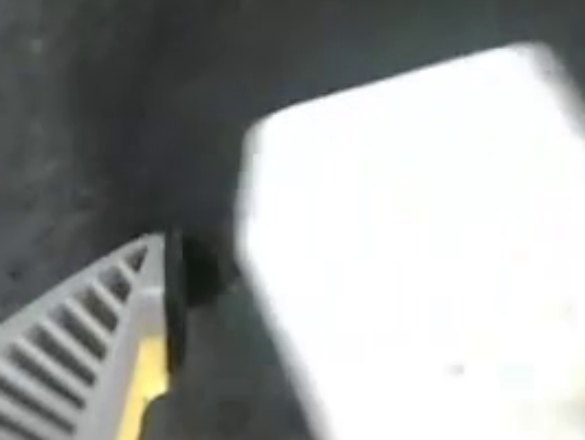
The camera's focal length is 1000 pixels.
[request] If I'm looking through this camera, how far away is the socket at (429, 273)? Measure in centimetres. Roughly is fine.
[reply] In camera coordinates, the socket at (429, 273) has a depth of 10cm.
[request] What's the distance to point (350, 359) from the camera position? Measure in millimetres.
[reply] The depth of point (350, 359) is 109mm.
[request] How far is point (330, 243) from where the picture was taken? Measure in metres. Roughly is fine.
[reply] The range from the camera to point (330, 243) is 0.10m.
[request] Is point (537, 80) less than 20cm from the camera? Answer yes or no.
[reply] yes
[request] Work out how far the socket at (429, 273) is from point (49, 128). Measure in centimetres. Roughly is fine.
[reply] The vector from the socket at (429, 273) to point (49, 128) has a length of 4cm.
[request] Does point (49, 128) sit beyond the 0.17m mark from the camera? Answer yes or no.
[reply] no
